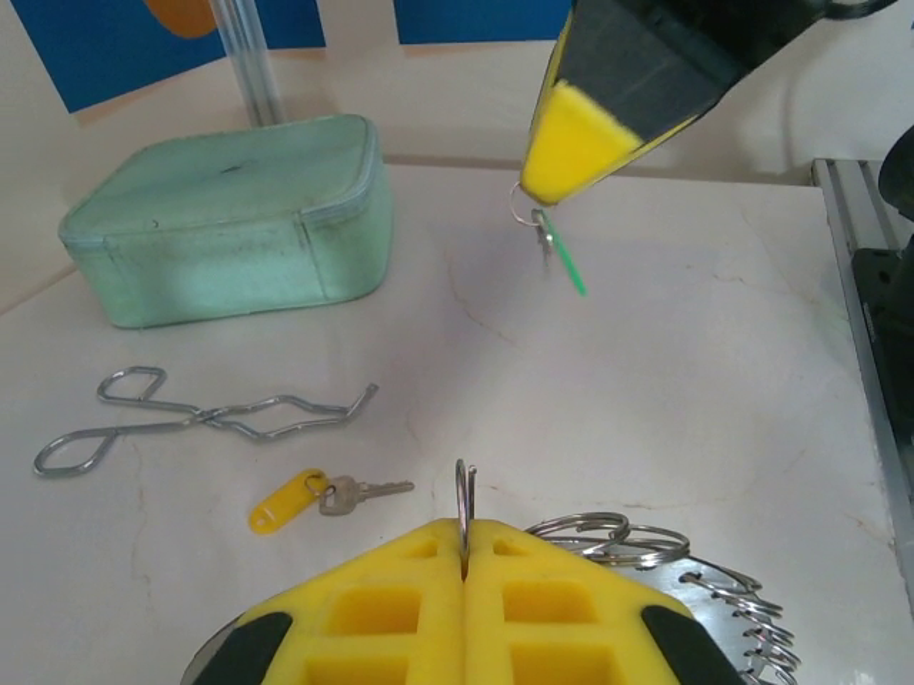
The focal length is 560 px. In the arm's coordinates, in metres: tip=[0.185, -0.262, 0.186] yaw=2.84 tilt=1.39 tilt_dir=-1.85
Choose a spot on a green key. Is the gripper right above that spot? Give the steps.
Green key: at (567, 261)
Where the gripper would land: below the picture
Gap right in the picture ≈ 0.073 m
Gap up in the picture ≈ 0.379 m
Picture right, in the arm's axes = (cos(yaw), sin(yaw)) = (cos(2.84), sin(2.84)) = (-0.955, 0.297)
Picture up, in the arm's axes = (-sin(yaw), cos(yaw)) = (-0.297, -0.955)
Move = gap right × picture right + gap up × picture up = 0.073 × (-0.955, 0.297) + 0.379 × (-0.297, -0.955) = (-0.182, -0.340) m
New position = tip + move = (0.185, -0.262) + (-0.182, -0.340) = (0.003, -0.602) m
Distance to move = √((-0.182)² + (-0.340)²) = 0.386 m
Lined up (within 0.02 m)? 0.386 ≥ 0.02, so no
